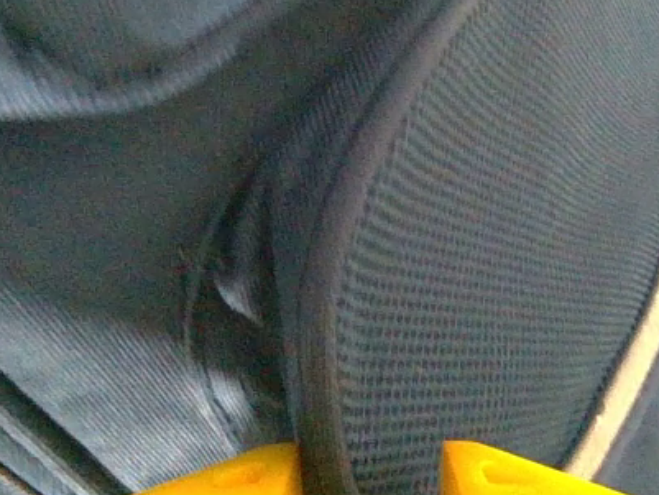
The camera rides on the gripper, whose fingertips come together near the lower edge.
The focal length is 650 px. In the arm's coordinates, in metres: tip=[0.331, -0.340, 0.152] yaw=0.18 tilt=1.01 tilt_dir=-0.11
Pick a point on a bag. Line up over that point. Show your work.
Bag: pixel (396, 208)
Going straight down, the gripper lands at: (368, 477)
Offset right in the picture ≈ 0.030 m
Offset up in the picture ≈ 0.024 m
Picture right, in the arm's axes = (cos(yaw), sin(yaw)) = (cos(0.18), sin(0.18)) = (0.984, 0.179)
Picture up, in the arm's axes = (-sin(yaw), cos(yaw)) = (-0.179, 0.984)
Move = offset right × picture right + offset up × picture up = 0.030 × (0.984, 0.179) + 0.024 × (-0.179, 0.984) = (0.025, 0.029) m
Goal = tip + move = (0.331, -0.340) + (0.025, 0.029) = (0.356, -0.311) m
Length of the move = √(0.025² + 0.029²) = 0.038 m
Lined up before the move (within 0.02 m)? 0.038 ≥ 0.02, so no
